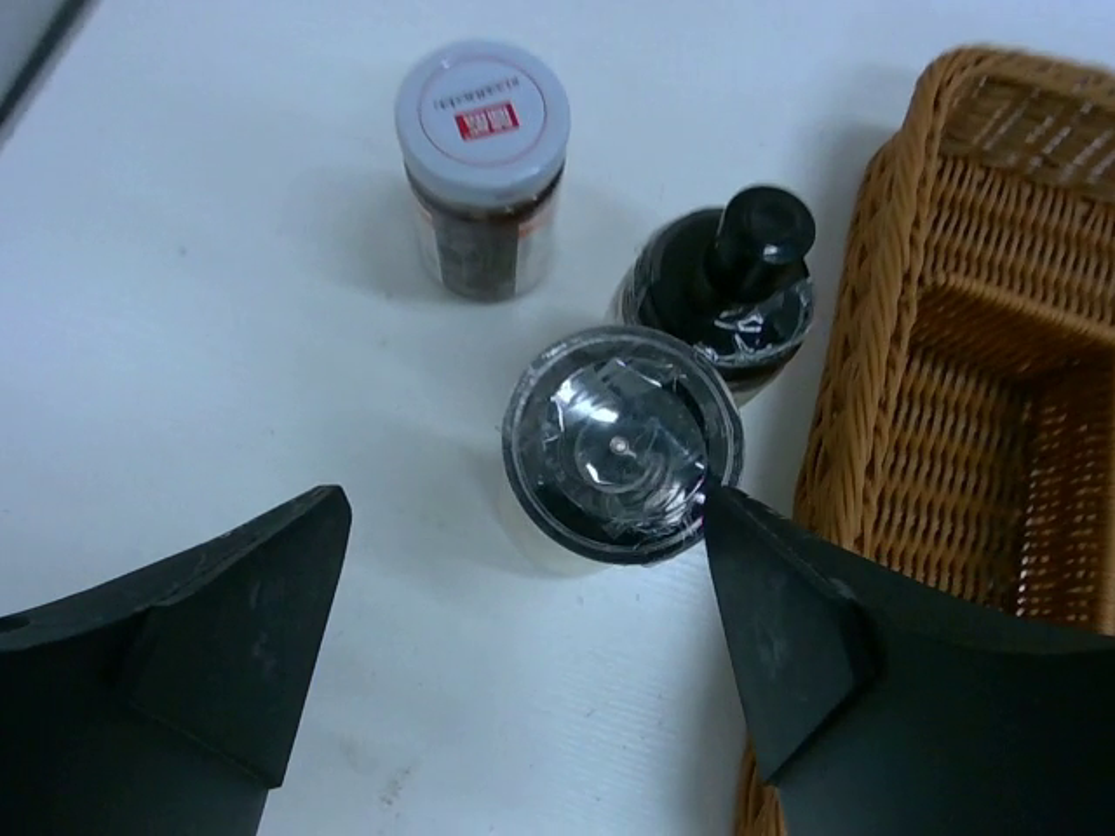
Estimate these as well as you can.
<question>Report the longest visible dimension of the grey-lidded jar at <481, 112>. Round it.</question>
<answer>10 cm</answer>
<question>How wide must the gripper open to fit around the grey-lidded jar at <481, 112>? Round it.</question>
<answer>5 cm</answer>
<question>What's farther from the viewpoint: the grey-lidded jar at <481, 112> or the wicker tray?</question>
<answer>The wicker tray</answer>
